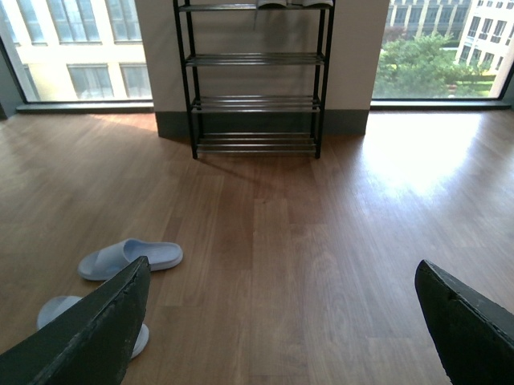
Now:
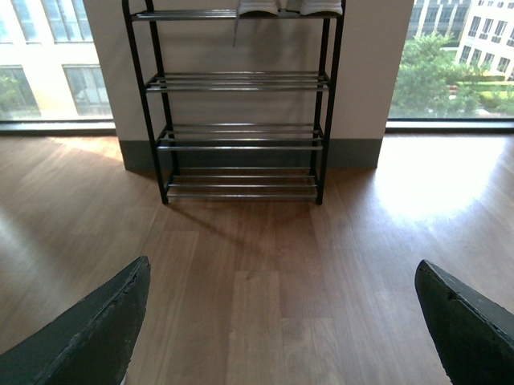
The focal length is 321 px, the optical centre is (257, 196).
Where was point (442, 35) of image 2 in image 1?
[442, 35]
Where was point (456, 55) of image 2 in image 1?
[456, 55]
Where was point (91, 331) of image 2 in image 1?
on the gripper
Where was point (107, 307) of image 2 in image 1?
on the gripper
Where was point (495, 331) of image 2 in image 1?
on the gripper
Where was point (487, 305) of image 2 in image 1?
on the gripper
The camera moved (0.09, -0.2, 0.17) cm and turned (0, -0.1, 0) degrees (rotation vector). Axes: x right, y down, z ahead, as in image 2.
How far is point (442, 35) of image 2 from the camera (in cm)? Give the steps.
In image 1: (442, 35)
Lens distortion: small
Corrected for the turn = (442, 35) rotated by (0, 0.1, 0) degrees = (443, 35)
Parallax in x = 443 - 442 = 1 px, too small to triangulate
Estimated depth ≈ 118.4 cm
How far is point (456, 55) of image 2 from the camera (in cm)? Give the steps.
In image 1: (456, 55)
Lens distortion: small
Corrected for the turn = (456, 55) rotated by (0, 0.1, 0) degrees = (457, 55)
Parallax in x = 457 - 456 = 1 px, too small to triangulate
Estimated depth ≈ 122.1 cm
